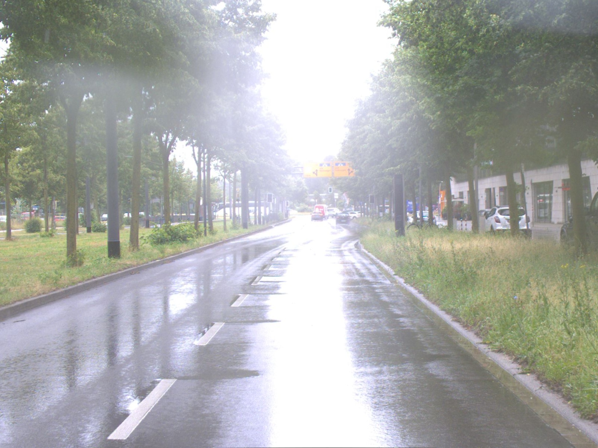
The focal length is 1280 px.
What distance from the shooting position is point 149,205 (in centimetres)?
3994

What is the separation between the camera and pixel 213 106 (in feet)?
158

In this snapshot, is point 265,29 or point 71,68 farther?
point 265,29

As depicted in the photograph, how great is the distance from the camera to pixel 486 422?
9025 millimetres

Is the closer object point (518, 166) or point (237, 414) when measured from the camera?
point (237, 414)

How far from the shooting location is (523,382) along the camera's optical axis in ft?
38.9

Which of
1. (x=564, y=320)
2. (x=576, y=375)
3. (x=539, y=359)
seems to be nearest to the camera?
(x=576, y=375)

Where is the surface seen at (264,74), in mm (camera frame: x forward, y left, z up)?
(39872, 1059, 4619)

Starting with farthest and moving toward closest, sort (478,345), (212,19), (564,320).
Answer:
1. (212,19)
2. (478,345)
3. (564,320)

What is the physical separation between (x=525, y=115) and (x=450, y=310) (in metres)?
10.6

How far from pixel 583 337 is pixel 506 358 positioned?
1379 millimetres

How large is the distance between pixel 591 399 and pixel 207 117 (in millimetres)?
39579

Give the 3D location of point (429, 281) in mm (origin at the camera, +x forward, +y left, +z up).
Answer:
(25333, -2587, -1135)

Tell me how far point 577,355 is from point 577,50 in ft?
35.3

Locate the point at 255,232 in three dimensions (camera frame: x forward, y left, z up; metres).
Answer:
(76.03, 2.61, -0.49)

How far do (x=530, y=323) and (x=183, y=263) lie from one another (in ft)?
77.1

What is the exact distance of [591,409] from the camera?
29.2ft

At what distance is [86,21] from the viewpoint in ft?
67.9

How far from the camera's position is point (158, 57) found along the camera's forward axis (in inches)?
1175

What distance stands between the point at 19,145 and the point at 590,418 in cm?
6192

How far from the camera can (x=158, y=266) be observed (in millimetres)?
32273

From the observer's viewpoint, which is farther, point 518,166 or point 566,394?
point 518,166

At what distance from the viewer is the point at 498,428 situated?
8.80 meters
